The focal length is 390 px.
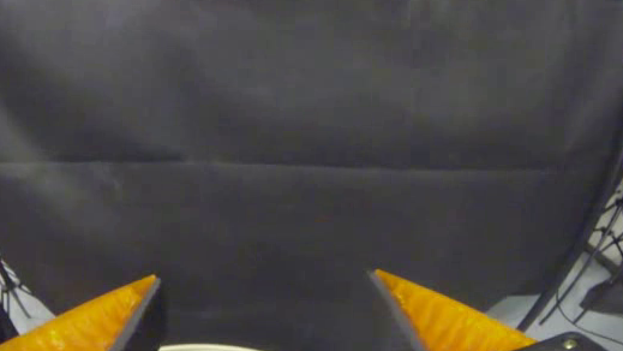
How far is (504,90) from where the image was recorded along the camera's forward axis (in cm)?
57.6

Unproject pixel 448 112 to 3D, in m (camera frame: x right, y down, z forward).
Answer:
(0.223, -0.108, 0.582)

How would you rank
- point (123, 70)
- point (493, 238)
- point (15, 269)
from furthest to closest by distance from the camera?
1. point (493, 238)
2. point (15, 269)
3. point (123, 70)

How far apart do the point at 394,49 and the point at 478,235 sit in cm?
46.2

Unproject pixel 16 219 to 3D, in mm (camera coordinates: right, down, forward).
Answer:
(-498, 107, 513)

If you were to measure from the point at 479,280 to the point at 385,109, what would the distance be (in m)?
0.555

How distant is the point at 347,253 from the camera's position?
2.259ft

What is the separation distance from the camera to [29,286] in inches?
23.56

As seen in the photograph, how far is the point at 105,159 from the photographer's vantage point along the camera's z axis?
1.752ft

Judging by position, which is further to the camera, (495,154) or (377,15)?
(495,154)

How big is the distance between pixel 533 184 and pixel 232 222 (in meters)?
0.590

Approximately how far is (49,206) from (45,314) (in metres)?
0.416

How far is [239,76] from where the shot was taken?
0.517 metres

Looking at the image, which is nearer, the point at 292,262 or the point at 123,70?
the point at 123,70

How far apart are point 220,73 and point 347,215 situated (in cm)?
33.4

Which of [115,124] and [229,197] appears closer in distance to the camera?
[115,124]

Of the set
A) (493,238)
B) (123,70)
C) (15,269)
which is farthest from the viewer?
(493,238)

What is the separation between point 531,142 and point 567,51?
0.204 meters

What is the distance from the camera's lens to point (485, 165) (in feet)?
2.109

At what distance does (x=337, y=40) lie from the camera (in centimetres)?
51.1

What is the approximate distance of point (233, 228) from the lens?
62.3 centimetres

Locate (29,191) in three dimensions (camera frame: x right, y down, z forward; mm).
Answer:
(-455, 47, 503)

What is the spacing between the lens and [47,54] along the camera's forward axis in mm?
441
